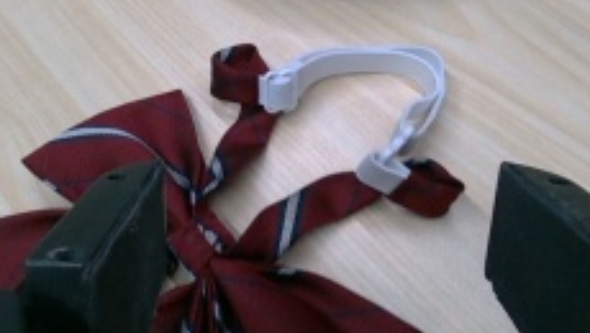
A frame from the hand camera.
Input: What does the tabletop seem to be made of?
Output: Light wood
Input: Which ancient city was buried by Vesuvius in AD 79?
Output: Pompeii
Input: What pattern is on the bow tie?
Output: Diagonal stripes
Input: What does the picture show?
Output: A dark red bow tie with a white adjustable neck strap lies on a light tabletop between two black gripper fingers.
Input: Guess how far the point at [316, 67] is from the lens.
Output: 7.8 in
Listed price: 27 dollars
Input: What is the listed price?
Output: 27 dollars
Input: What is the distance between the camera and the point at [44, 37]?
Output: 8.9 in
